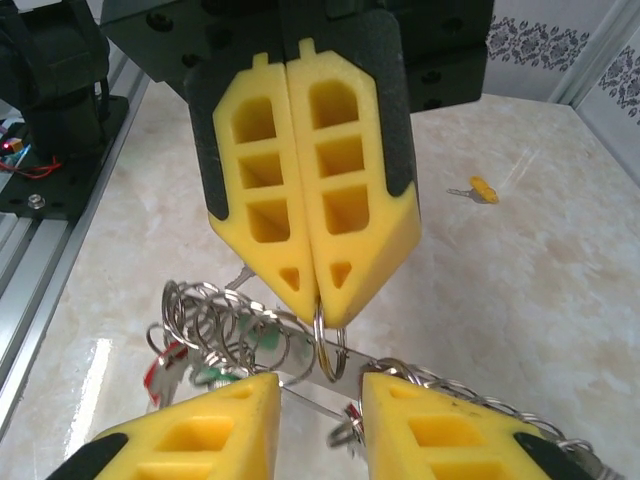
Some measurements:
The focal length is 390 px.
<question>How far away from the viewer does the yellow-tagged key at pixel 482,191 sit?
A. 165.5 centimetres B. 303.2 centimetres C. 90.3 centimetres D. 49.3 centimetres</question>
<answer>D</answer>
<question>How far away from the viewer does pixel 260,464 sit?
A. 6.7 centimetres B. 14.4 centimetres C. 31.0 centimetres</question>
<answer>A</answer>
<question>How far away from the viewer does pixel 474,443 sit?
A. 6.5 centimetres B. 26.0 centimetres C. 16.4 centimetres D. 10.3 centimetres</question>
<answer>A</answer>
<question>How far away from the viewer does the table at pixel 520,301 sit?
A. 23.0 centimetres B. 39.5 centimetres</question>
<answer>B</answer>
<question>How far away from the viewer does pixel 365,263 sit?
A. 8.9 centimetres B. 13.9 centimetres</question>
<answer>A</answer>
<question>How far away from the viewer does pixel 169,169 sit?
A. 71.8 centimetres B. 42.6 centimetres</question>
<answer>B</answer>
